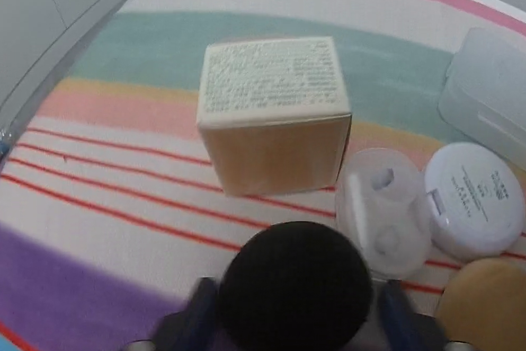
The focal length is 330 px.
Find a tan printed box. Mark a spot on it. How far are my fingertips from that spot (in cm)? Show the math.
Where the fingertips would meet: pixel (296, 287), depth: about 13.1 cm
Tan printed box: pixel (276, 115), depth: about 10.0 cm
Ahead = object depth - fingertip depth = 10.0 - 13.1 = -3.1 cm
Right of the fingertips: about -0.6 cm
Down from the fingertips: about -6.2 cm
Total distance = sqrt(ahead^2 + right^2 + down^2) = sqrt((-3.1)^2 + (-0.6)^2 + (-6.2)^2) = 7.0 cm
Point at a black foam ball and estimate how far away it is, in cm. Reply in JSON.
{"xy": [296, 291], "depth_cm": 10.6}
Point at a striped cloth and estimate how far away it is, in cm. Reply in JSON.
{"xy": [88, 296], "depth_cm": 12.1}
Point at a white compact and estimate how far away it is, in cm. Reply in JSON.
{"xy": [475, 200], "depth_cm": 12.8}
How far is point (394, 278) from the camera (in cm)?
12.4
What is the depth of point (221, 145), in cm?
10.8
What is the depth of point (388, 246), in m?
0.126
